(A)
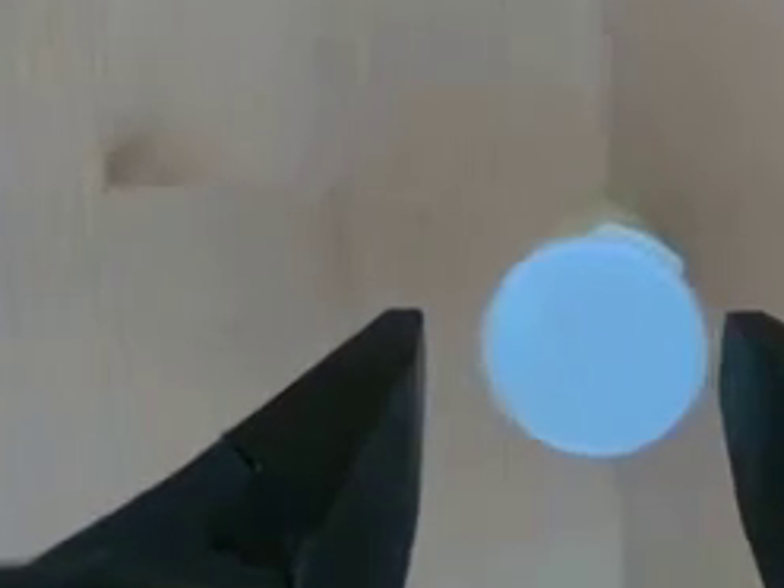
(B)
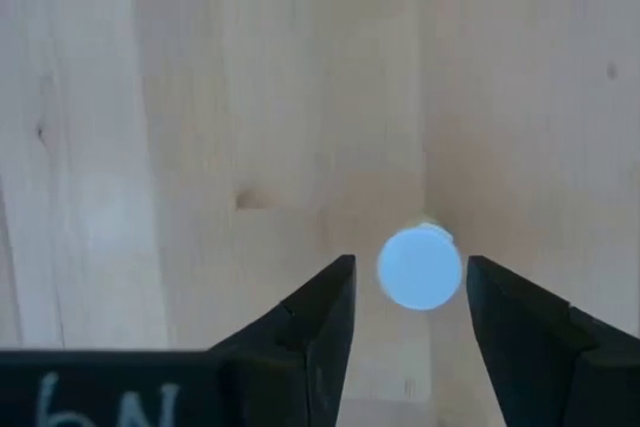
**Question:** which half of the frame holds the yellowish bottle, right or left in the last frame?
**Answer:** right

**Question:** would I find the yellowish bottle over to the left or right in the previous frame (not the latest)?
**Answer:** right

